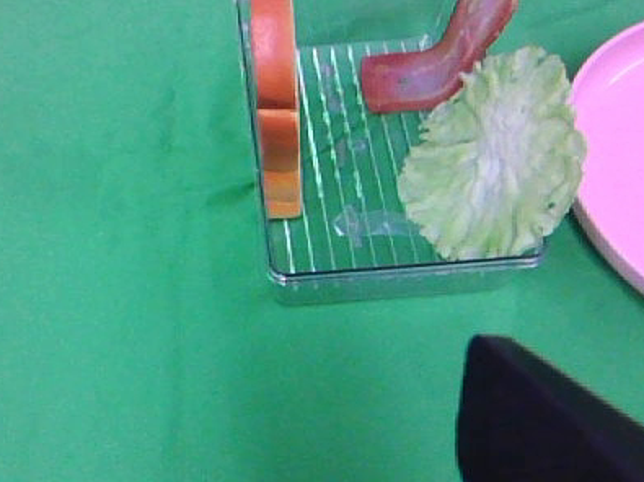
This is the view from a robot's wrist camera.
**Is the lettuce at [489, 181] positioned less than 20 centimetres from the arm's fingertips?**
no

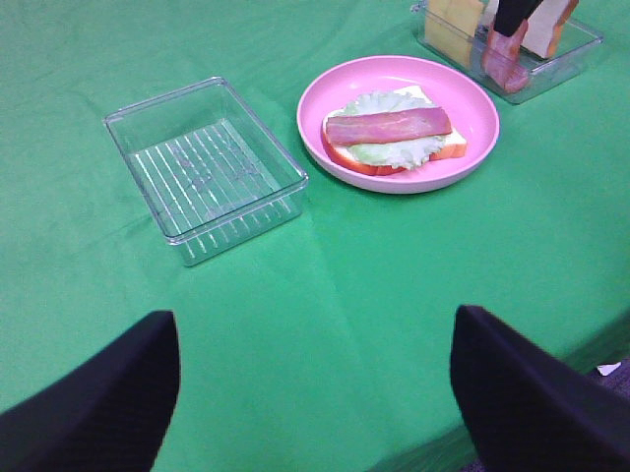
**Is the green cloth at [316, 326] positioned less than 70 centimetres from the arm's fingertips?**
yes

